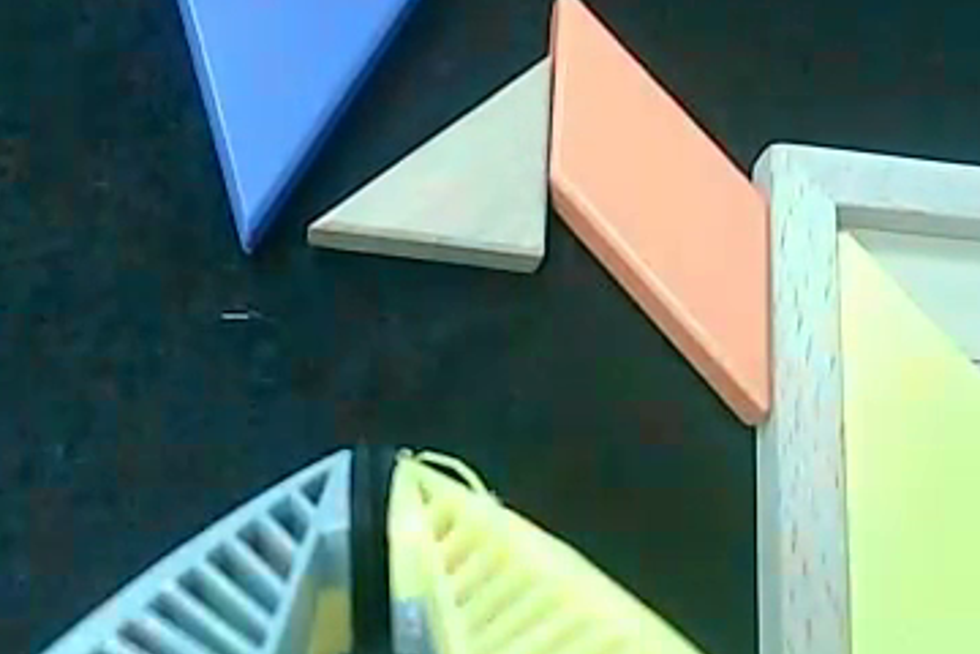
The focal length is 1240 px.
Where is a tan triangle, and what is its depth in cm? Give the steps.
Position in the image: (450, 203)
Opposite edges: (424, 145), (512, 270)
Apparent size = sqrt((512 - 424)**2 + (270 - 145)**2) = 153 px
Real size ~ 2.3 cm
Distance = focal length * real size / apparent size = 1240 * 2.3 / 153 = 18.6 cm
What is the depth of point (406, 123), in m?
0.195
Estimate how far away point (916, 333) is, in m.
0.190
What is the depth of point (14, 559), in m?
0.166
